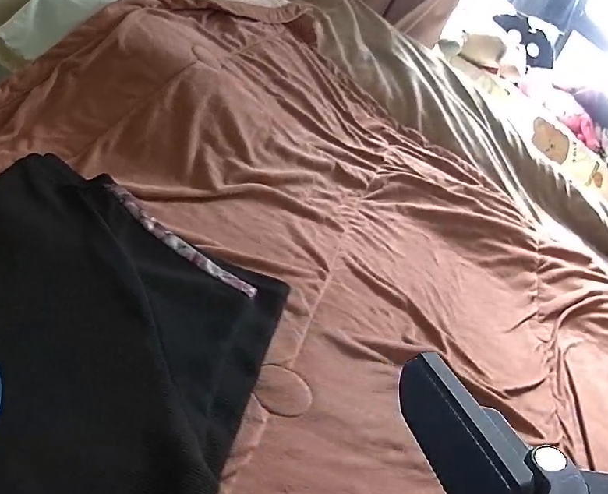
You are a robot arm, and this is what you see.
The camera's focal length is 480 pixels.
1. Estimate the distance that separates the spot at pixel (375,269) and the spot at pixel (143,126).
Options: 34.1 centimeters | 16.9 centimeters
34.1 centimeters
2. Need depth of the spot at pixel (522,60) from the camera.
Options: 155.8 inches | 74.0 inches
74.0 inches
